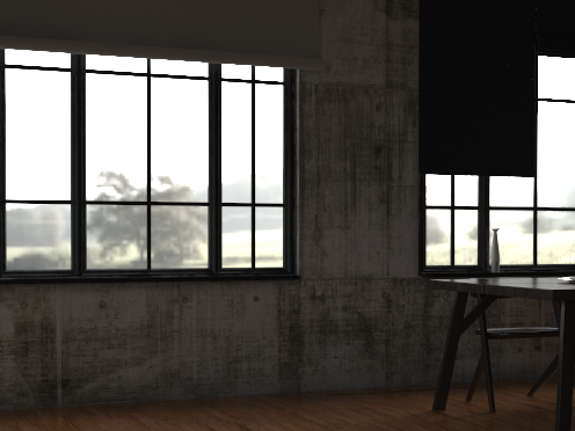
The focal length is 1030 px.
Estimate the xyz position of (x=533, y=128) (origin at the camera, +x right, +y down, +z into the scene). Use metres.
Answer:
(2.31, -0.82, 9.58)

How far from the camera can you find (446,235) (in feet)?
30.6

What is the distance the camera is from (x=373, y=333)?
8.95 metres

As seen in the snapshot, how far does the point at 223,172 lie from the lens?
861cm

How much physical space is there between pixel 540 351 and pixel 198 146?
12.3 feet

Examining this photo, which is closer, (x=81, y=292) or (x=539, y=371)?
(x=81, y=292)

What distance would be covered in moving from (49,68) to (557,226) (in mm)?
4882

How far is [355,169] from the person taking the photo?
29.3 ft

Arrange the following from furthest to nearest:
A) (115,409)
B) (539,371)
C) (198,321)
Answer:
1. (539,371)
2. (198,321)
3. (115,409)

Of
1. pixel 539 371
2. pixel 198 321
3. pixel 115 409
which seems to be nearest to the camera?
pixel 115 409

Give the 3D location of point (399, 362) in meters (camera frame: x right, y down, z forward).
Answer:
(0.99, 1.30, 9.03)

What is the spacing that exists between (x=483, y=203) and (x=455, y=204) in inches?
11.5

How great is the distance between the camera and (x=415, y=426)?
708 cm

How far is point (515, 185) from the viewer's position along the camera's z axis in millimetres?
9596

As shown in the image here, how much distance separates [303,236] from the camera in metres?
8.74

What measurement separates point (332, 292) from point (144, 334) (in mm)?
1658

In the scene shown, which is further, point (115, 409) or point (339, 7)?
point (339, 7)

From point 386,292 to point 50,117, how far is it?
10.5 feet

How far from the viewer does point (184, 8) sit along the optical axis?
8384 mm

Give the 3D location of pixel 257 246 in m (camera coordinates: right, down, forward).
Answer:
(-0.25, 0.26, 8.70)

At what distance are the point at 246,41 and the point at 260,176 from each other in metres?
1.13

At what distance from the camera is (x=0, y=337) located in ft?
25.8
